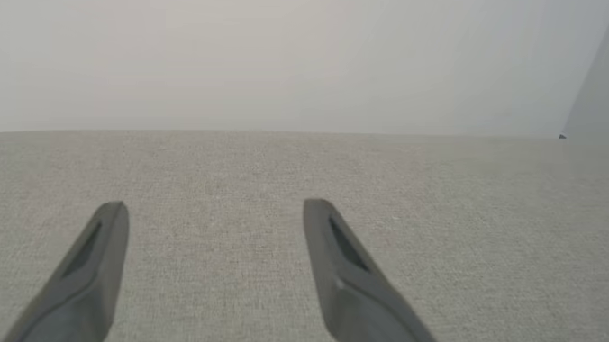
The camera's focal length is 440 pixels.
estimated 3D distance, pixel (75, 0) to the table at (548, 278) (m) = 0.573
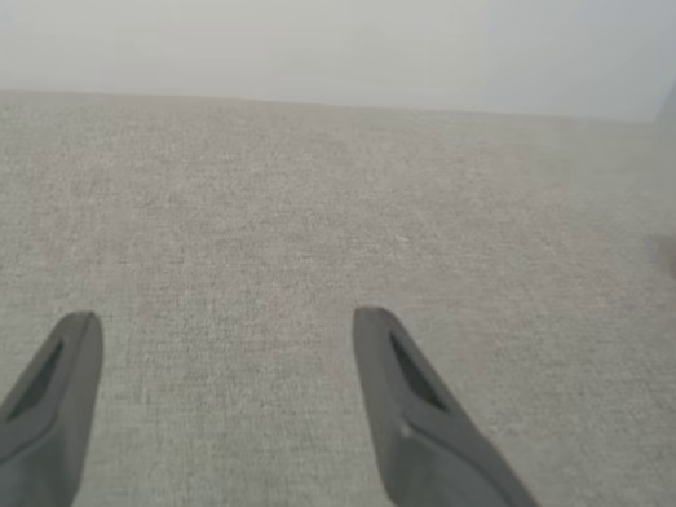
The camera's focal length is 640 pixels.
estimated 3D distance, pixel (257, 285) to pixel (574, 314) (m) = 0.119
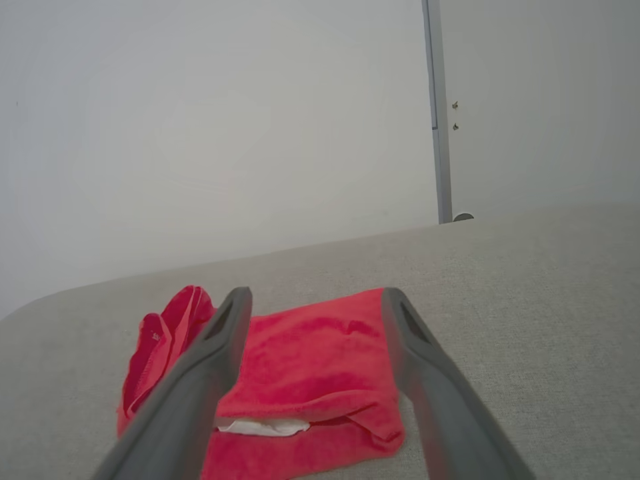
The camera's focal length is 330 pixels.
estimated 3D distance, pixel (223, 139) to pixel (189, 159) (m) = 0.085
